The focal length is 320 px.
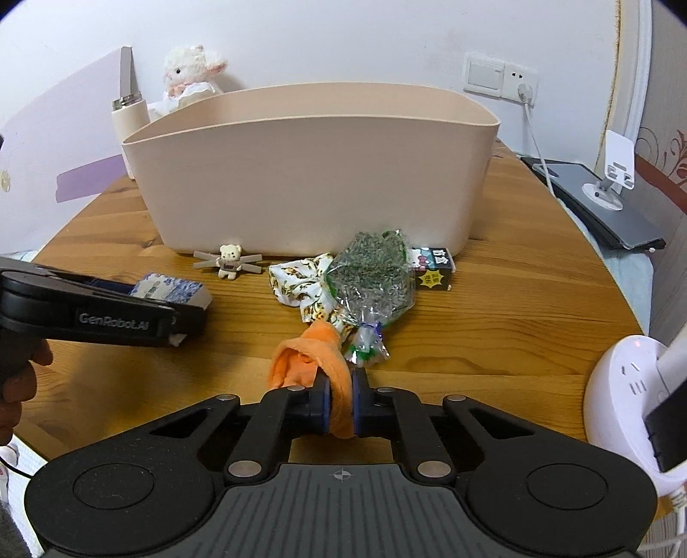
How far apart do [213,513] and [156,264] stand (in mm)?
276

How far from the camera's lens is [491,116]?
0.19 m

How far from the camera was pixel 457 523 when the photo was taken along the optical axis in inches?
1.62

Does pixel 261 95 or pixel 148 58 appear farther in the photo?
pixel 148 58

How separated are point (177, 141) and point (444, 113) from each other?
270 millimetres

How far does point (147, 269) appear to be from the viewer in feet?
0.85

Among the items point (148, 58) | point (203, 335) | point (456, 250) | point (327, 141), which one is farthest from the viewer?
point (148, 58)

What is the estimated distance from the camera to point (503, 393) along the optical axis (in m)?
0.17

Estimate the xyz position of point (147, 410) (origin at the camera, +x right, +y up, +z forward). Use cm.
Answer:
(-11.8, -6.7, 16.0)

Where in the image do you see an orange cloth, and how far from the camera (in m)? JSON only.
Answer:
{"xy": [314, 348], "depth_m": 0.133}

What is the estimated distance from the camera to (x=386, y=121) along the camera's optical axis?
0.522 ft

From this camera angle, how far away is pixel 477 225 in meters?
0.29

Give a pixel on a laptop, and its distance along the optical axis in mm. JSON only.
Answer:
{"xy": [597, 206], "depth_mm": 432}

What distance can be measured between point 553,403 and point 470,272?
0.12 m

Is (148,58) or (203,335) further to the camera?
(148,58)

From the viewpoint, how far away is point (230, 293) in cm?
23.1

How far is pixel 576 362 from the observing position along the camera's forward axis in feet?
0.57

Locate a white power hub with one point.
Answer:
[627,408]

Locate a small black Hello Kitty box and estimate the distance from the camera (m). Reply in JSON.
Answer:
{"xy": [432, 268], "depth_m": 0.212}

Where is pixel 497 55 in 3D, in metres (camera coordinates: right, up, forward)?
(0.323, 0.513, 0.463)

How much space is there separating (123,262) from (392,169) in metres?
0.27
